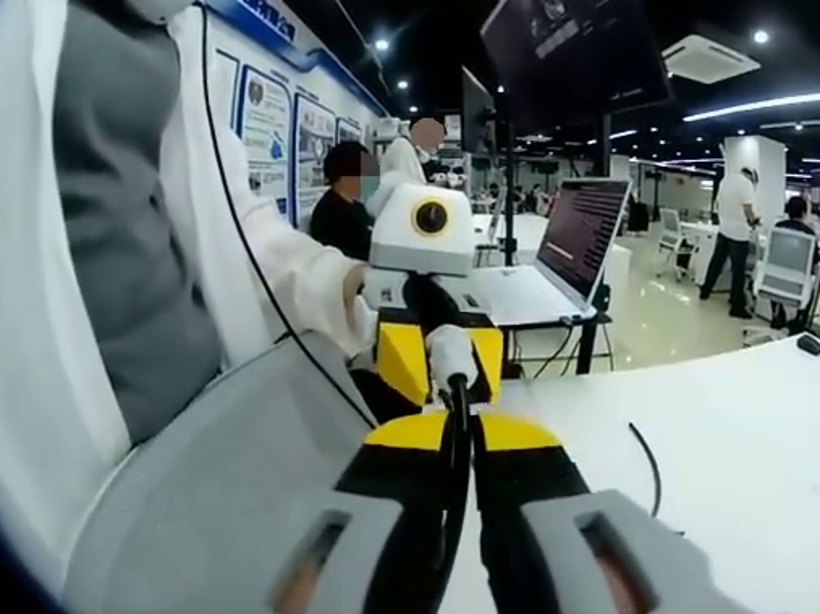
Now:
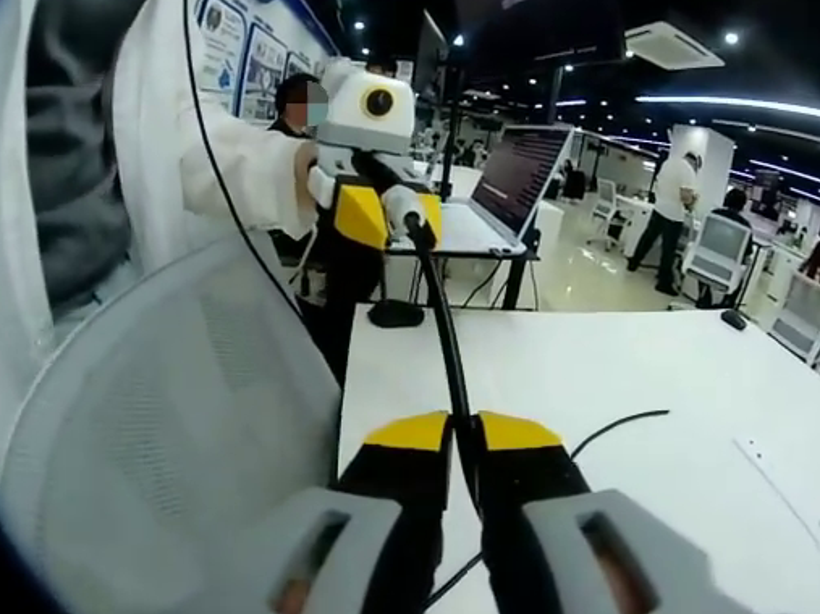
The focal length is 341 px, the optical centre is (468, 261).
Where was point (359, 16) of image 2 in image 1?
[401, 76]
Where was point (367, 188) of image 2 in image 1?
[413, 325]
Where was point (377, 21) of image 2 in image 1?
[419, 79]
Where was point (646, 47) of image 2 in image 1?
[684, 65]
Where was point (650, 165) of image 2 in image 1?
[708, 184]
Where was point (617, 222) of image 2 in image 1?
[684, 250]
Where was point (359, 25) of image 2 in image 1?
[403, 84]
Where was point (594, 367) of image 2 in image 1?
[672, 427]
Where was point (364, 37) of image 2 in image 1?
[410, 96]
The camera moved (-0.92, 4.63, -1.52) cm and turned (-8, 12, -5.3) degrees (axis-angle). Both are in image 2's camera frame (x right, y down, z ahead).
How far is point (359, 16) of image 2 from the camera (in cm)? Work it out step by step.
Same point in image 1: (401, 76)
Lens distortion: too large to triangulate
Depth by eye ~ 335.5 cm
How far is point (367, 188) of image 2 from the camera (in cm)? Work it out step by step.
Same point in image 1: (413, 325)
Lens distortion: small
Without the rotation = (413, 325) rotated by (8, -12, 5.3) degrees = (334, 270)
Shift in y = 270 - 188 = 82 px
Pixels from centre = 270 - 261 = 9 px
Depth = (focal length * move down - pixels from centre * move ahead) / shift = (341 * 4.63 - 9 * (-1.52)) / 82 = (1578.83 - (-13.68)) / 82 = 1592.51 / 82 = 19.4 cm
